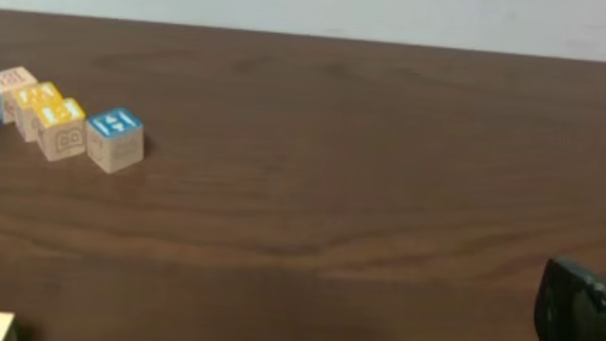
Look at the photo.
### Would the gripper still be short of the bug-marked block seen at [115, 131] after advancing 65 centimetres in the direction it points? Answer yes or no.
No.

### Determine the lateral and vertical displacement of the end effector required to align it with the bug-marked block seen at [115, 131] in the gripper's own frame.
Left: 0.093 metres and down: 0.101 metres.

